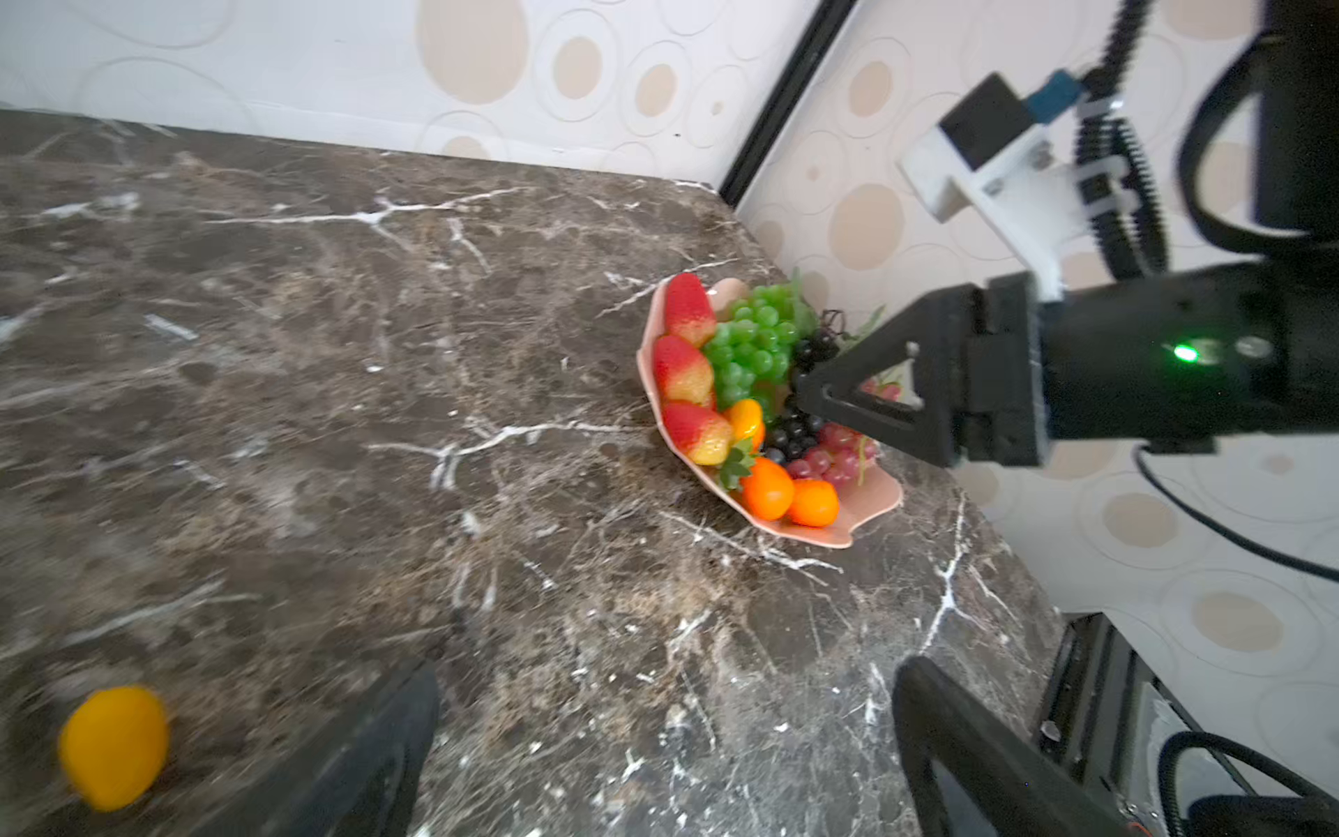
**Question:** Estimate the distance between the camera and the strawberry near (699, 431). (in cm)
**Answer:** around 31.0 cm

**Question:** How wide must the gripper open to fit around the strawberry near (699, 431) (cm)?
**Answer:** around 3.3 cm

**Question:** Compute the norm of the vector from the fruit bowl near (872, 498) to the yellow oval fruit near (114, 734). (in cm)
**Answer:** around 42.6 cm

